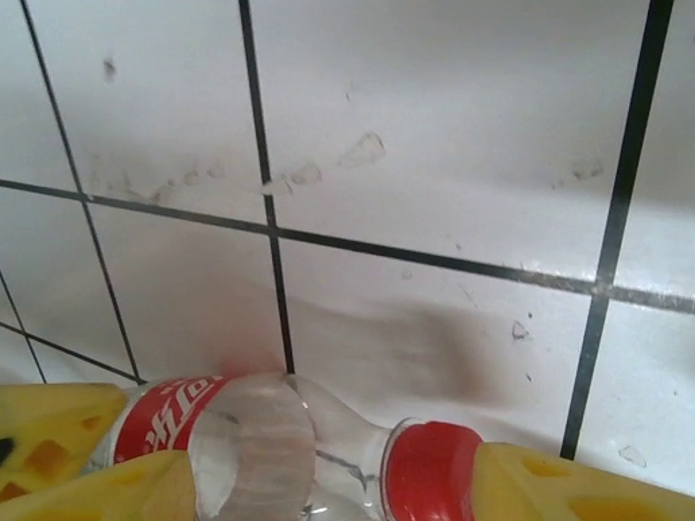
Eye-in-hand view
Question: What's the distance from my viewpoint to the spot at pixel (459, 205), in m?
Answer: I'd estimate 0.142 m.

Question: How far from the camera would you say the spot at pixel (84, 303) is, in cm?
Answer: It's 25.9 cm away.

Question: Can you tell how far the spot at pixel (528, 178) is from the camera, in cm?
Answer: Roughly 13.1 cm.

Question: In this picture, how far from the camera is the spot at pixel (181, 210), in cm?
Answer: The spot at pixel (181, 210) sits about 19.5 cm away.

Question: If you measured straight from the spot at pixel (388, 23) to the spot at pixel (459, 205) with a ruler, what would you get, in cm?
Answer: Roughly 4.8 cm in a straight line.

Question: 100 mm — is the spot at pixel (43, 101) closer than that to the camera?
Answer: No

